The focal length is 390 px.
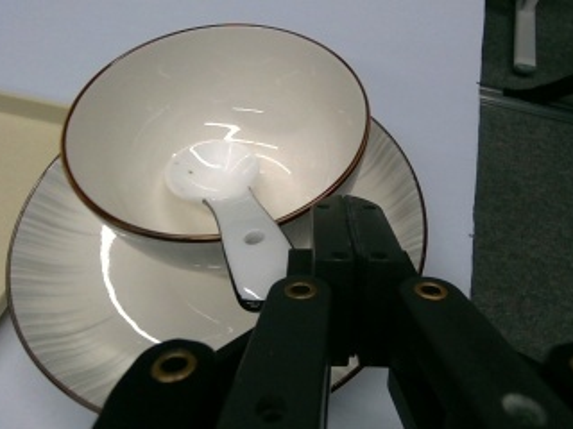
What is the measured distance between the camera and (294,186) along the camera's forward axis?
19.5 centimetres

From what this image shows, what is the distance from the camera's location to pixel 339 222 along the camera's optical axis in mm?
97

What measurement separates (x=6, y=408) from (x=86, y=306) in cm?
5.0

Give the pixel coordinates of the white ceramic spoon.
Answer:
(230,210)

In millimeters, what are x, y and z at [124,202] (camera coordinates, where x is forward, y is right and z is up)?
(166, -67, 5)

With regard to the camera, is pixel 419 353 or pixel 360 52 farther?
pixel 360 52

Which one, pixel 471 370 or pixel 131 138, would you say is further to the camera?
pixel 131 138

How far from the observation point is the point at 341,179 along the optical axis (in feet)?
0.367

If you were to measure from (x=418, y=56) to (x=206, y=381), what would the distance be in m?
0.283

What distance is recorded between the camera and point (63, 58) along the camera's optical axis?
0.292 m

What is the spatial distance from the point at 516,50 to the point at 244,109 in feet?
4.307

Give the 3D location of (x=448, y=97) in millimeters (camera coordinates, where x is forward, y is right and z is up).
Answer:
(255, 109, 79)

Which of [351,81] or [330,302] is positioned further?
[351,81]

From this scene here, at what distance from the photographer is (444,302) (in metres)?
0.067

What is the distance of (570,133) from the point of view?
1041 mm

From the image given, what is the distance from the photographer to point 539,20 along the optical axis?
130.9cm

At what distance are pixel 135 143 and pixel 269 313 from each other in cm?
13.6

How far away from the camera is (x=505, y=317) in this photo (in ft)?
2.596
